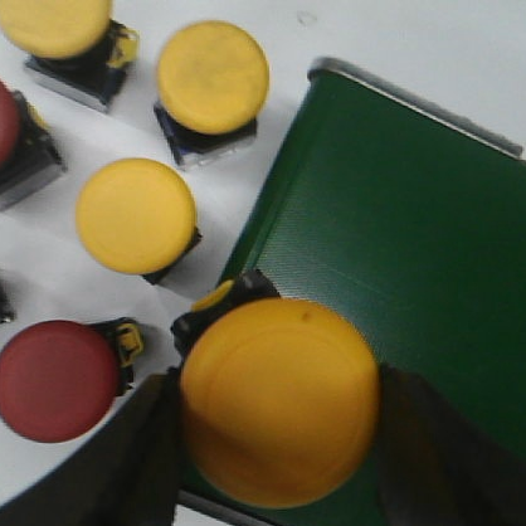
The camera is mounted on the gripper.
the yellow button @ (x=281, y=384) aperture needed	0.04 m
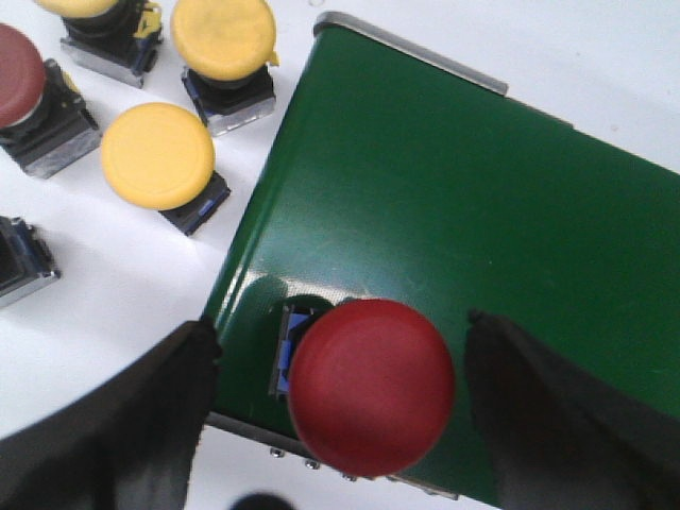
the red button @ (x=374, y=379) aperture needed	0.03 m
